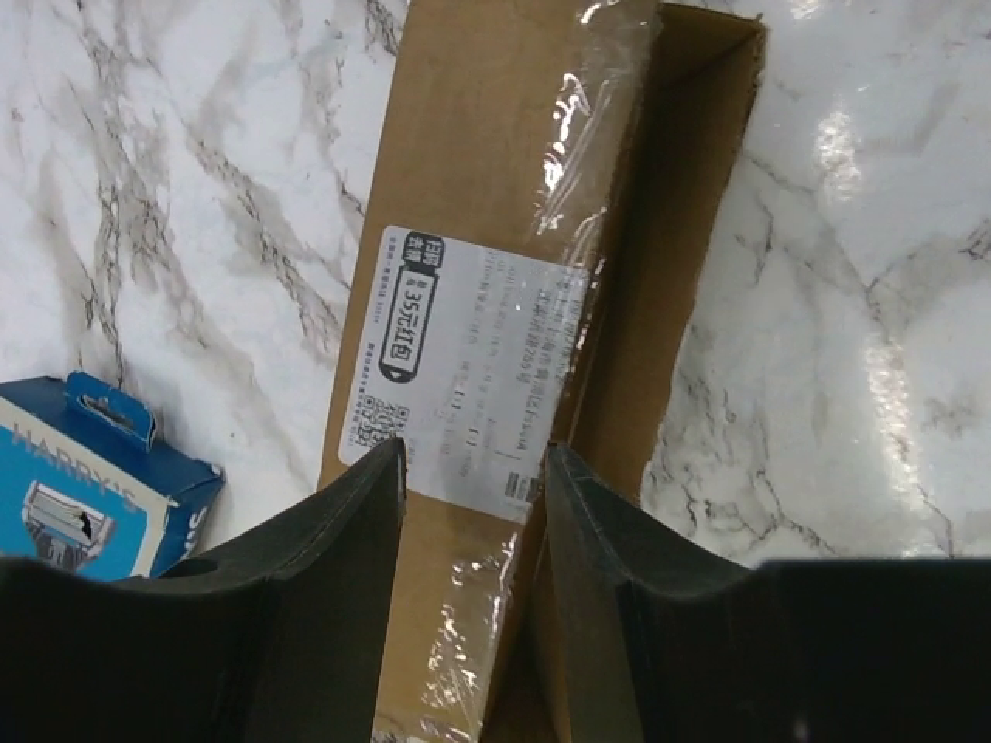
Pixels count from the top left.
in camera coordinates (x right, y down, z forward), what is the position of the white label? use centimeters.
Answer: -0.9, -1.4, 17.6
